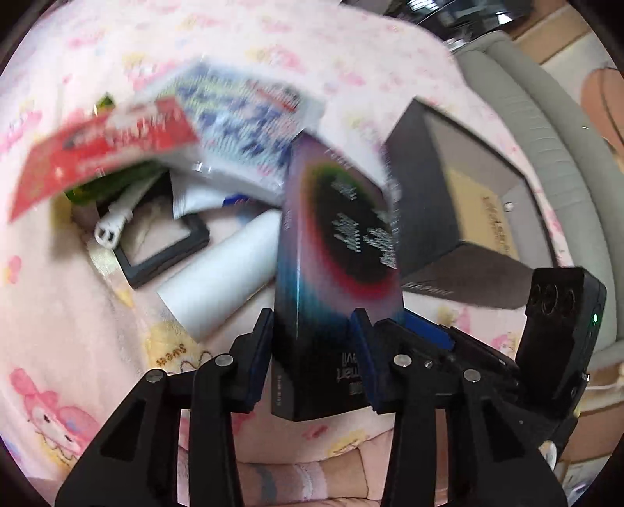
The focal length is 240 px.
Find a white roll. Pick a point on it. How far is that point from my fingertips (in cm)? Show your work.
Where the fingertips would meet: pixel (310, 316), depth ≈ 13.1 cm
White roll: pixel (234, 268), depth ≈ 14.0 cm
Ahead = object depth - fingertip depth = 14.0 - 13.1 = 0.9 cm
Right of the fingertips ≈ -4.6 cm
Down from the fingertips ≈ -2.6 cm
Straight-line distance = √(ahead² + right² + down²) = √(0.9² + (-4.6)² + (-2.6)²) = 5.4 cm
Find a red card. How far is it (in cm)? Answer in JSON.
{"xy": [150, 122], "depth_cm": 11.6}
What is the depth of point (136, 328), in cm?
12.0
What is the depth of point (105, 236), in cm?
11.0
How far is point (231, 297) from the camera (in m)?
0.138
